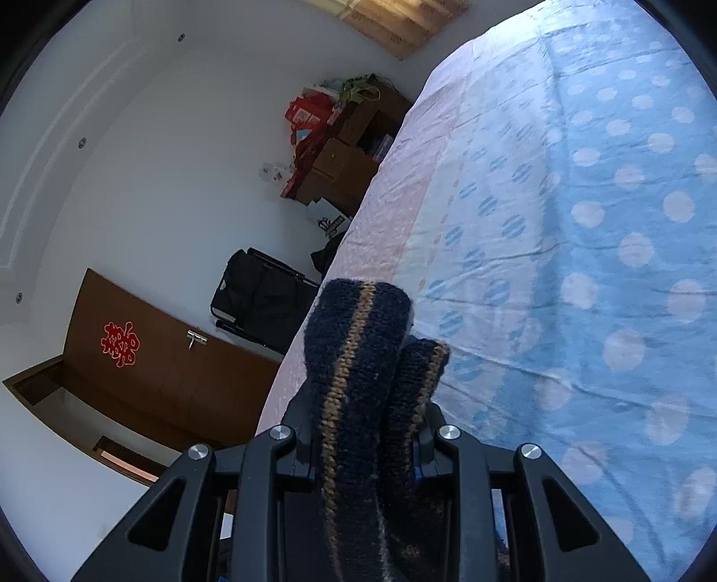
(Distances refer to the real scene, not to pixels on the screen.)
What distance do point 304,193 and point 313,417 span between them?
193.0 cm

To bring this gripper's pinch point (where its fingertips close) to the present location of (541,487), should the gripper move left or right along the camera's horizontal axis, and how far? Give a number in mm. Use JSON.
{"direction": "right", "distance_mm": 46}

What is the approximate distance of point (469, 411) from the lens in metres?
0.201

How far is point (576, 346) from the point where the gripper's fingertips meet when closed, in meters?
0.146

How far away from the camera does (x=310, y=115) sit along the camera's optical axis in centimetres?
174.8

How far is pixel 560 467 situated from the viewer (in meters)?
0.115

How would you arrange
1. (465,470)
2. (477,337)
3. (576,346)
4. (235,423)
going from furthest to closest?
(235,423), (477,337), (576,346), (465,470)

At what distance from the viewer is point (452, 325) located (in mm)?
254

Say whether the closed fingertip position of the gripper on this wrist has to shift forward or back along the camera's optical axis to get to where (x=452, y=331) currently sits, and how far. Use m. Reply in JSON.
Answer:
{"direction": "forward", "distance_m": 0.122}

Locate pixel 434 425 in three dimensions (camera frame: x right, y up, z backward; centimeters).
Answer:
(2.4, -3.9, -8.3)

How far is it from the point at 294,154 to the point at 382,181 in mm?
1721

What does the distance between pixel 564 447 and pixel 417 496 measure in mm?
125

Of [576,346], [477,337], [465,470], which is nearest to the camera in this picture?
[465,470]

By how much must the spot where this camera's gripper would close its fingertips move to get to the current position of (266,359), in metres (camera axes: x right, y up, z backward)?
(-0.672, -0.336, -1.719)

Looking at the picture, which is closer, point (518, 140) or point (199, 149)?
point (518, 140)

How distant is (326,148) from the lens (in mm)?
1483

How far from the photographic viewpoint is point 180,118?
4.846ft

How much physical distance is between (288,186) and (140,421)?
205.6 centimetres

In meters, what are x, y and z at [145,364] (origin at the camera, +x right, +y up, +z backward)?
(-1.487, -0.396, -1.434)

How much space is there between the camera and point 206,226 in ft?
5.522

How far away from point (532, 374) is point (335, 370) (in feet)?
0.523

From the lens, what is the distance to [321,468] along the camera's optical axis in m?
0.070

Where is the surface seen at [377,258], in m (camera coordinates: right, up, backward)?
(0.027, 0.079, -0.442)

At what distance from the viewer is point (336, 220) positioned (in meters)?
1.868

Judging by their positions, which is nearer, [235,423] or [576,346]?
[576,346]

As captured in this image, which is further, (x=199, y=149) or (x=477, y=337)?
(x=199, y=149)

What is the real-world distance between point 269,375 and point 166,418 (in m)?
0.889
